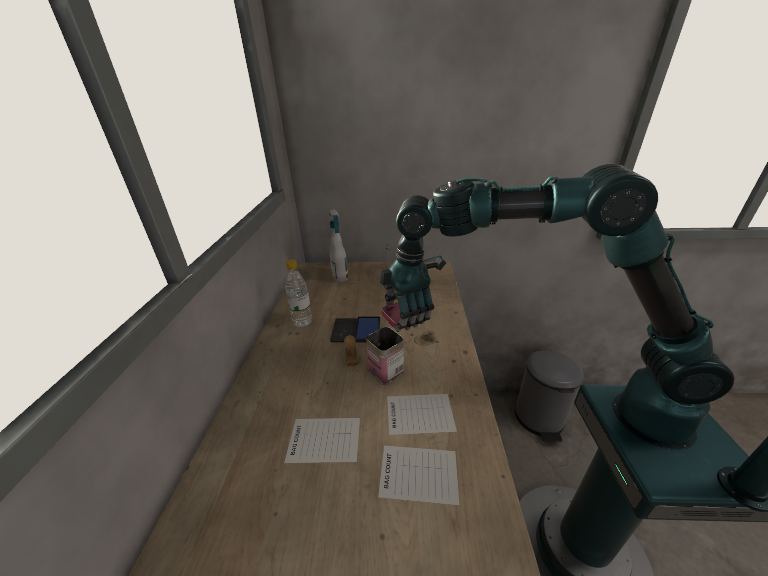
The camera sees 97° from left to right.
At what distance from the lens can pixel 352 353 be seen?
0.923 m

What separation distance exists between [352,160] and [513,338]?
118.8cm

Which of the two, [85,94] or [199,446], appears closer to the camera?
[85,94]

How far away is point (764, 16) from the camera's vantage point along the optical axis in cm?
104.6

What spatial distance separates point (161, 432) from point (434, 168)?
118.9 centimetres

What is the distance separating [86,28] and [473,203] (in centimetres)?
60.8

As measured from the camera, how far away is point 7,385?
14.35 inches

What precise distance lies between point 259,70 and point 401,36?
0.485 m

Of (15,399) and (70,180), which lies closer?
(15,399)

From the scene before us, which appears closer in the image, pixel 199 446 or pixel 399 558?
pixel 399 558

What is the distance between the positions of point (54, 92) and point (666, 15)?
5.164 ft

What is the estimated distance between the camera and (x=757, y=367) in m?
1.804

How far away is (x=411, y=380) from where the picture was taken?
2.839ft

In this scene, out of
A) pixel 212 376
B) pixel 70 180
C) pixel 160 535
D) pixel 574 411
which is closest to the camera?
pixel 70 180

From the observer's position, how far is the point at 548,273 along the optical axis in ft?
5.099

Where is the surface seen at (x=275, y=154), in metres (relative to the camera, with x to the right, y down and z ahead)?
(-0.353, -0.434, 1.098)

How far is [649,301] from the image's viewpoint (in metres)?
0.678

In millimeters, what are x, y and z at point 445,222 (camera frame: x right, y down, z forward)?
(120, -128, 661)

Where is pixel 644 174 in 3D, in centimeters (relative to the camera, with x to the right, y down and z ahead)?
(100.5, -43.8, 130.2)

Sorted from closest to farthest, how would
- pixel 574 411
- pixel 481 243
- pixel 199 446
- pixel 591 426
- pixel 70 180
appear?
1. pixel 70 180
2. pixel 199 446
3. pixel 591 426
4. pixel 481 243
5. pixel 574 411

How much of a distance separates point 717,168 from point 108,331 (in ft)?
6.285

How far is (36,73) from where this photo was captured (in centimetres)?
39.5

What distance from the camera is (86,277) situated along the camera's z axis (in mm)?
457
